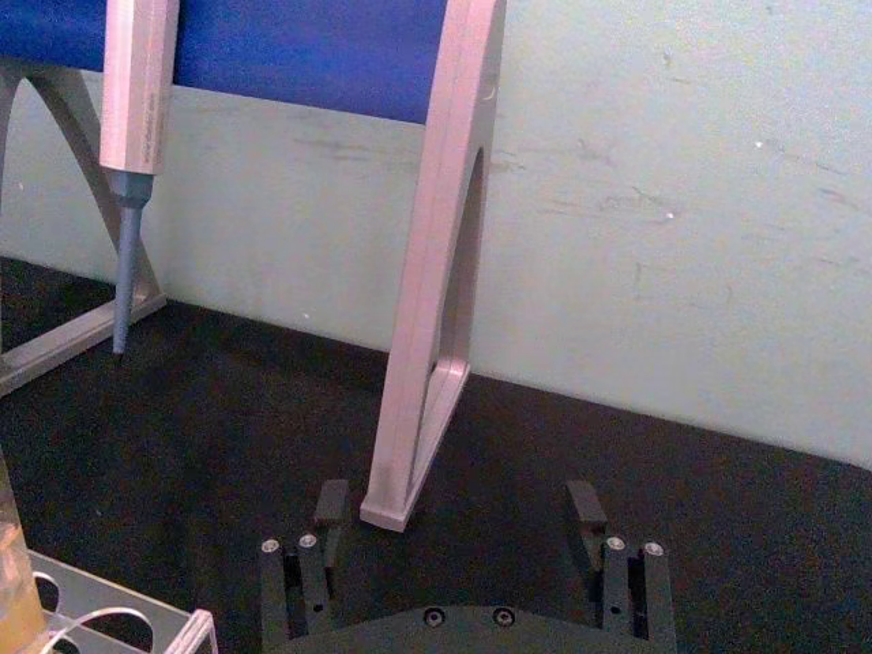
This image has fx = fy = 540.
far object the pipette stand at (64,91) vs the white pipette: The pipette stand.
